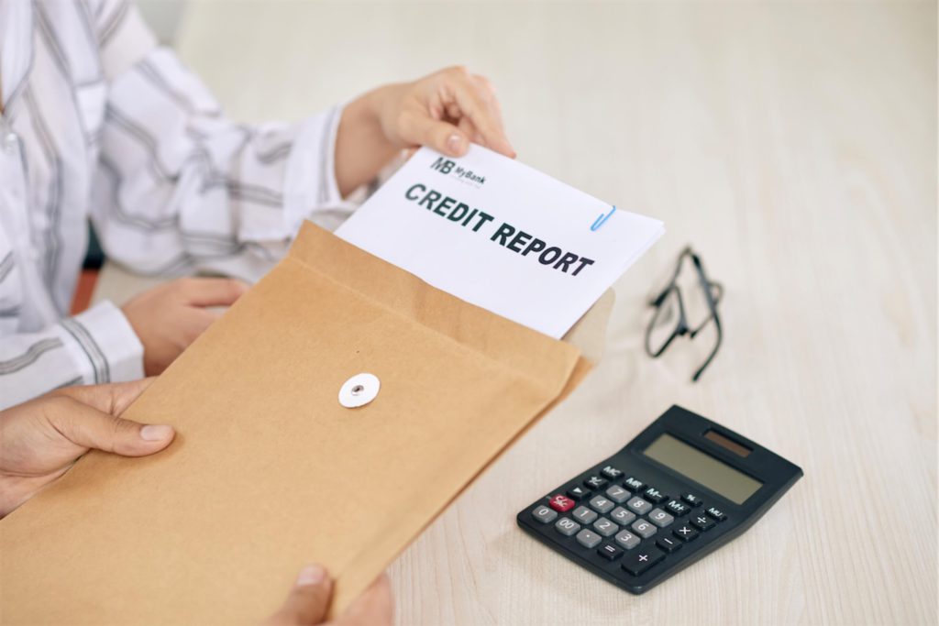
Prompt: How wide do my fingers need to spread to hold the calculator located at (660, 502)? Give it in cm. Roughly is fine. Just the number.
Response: 11

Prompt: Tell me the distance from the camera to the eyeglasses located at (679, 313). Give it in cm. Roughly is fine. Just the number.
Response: 136

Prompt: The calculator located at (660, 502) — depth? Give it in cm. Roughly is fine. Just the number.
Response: 110

